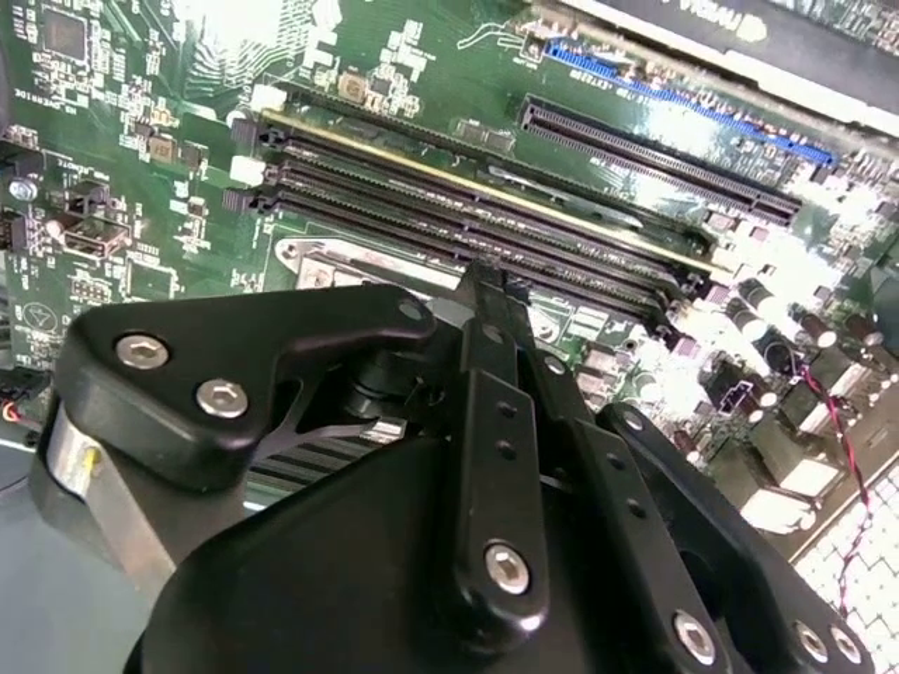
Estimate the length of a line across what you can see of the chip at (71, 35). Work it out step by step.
Physical size ~ 1.2 cm
Opposite edges: (44, 35), (86, 35)
Size in pixels = 86 - 44 = 42 px
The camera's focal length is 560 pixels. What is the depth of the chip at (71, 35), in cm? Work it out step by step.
Distance = focal length * physical size / size in pixels = 560 * 1.2 / 42 = 16.0 cm
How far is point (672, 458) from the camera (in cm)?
11.1
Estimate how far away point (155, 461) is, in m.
0.07
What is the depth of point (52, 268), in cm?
19.6
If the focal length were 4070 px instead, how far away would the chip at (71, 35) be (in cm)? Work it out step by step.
Distance = focal length * physical size / size in pixels = 4070 * 1.2 / 42 = 116.3 cm
